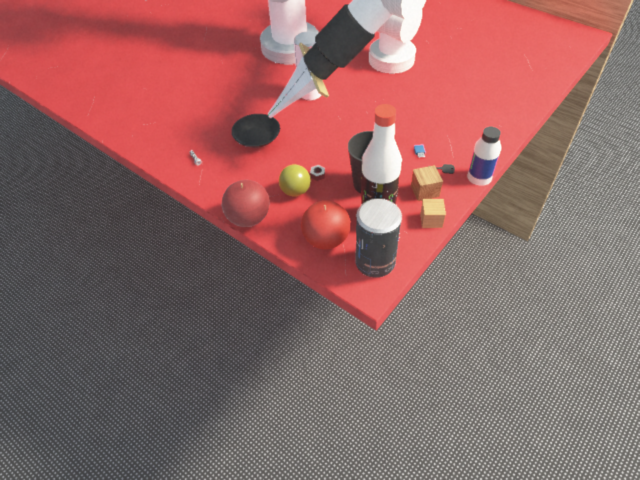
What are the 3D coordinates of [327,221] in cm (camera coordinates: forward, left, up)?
(85.3, -1.2, 2.9)

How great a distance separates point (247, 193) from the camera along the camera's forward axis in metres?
0.891

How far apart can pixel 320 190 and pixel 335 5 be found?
2.133 feet

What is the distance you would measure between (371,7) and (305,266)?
41.6 cm

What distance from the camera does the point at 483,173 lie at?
3.151ft

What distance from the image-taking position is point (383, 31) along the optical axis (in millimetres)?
1145

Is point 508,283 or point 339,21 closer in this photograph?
point 339,21

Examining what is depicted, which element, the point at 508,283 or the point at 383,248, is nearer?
the point at 383,248

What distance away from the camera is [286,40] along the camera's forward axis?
121.8 cm

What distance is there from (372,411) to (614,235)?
106.8 centimetres

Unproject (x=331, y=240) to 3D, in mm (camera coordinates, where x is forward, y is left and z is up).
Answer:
(862, -18, -1)

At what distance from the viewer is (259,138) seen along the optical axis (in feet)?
3.539

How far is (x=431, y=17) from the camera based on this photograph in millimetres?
1339

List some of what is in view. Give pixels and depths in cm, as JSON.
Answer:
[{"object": "bottle", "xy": [485, 156], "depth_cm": 93.0}, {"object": "bowl", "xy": [256, 130], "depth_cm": 109.4}]

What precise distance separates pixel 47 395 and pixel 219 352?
1.675 feet

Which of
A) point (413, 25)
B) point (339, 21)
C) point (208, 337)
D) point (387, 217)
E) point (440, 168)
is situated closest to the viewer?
point (387, 217)

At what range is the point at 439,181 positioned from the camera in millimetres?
938

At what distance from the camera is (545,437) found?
4.816 feet
